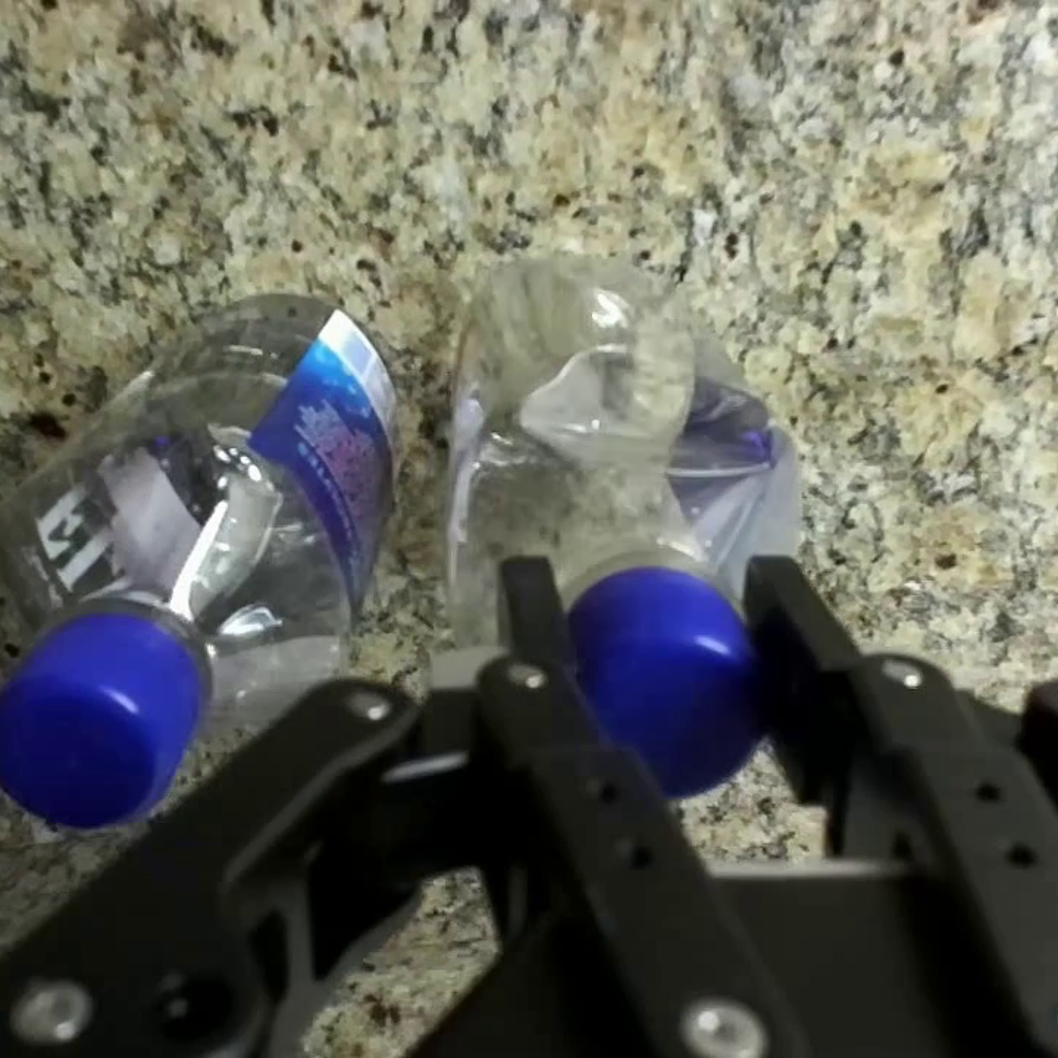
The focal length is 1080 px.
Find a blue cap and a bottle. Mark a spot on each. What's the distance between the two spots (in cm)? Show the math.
Blue cap: at (87, 729), depth ≈ 15.9 cm
Bottle: at (185, 538), depth ≈ 18.9 cm
Offset in the image plane ≈ 2.9 cm
Depth offset = 18.9 - 15.9 = 3.0 cm
Total distance = √(offset in the image plane² + depth offset²) = √(2.9² + 3.0²) = 4.2 cm
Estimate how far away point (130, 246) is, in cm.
31.0
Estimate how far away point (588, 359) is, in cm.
20.2
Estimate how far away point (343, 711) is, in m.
0.118
